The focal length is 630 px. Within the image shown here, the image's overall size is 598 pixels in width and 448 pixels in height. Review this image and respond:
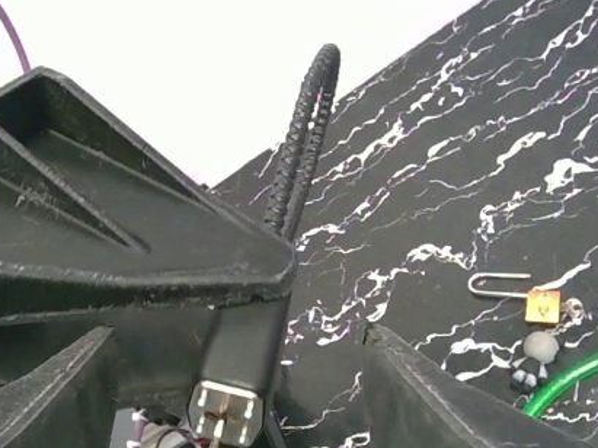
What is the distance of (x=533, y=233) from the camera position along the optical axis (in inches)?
23.65

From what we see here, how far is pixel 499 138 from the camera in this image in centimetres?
66.8

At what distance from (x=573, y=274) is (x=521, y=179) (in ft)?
0.37

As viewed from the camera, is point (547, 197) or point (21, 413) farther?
point (547, 197)

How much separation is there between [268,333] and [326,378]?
0.48m

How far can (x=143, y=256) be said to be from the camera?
0.14m

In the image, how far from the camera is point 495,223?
621mm

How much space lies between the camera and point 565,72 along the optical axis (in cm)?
67.9

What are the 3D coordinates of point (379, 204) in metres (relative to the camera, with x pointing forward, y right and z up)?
(0.687, 0.083, 0.020)

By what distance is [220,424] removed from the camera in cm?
14.4

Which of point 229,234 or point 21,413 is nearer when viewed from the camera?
point 21,413

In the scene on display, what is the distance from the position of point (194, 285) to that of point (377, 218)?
0.55m

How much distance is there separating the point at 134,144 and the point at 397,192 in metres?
0.55

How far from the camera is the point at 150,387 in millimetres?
153

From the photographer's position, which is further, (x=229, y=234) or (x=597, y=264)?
(x=597, y=264)

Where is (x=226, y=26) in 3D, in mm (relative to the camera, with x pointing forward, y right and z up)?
(714, -83, 220)

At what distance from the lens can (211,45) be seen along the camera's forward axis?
0.72 metres

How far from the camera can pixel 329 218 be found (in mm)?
704

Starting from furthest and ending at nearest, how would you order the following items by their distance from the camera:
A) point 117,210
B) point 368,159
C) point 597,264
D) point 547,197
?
point 368,159, point 547,197, point 597,264, point 117,210

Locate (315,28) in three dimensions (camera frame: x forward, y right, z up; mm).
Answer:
(757, 16, 229)

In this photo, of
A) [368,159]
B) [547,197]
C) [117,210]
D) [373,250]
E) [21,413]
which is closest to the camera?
[21,413]

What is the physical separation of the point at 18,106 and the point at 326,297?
20.70 inches

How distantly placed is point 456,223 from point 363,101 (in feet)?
0.70
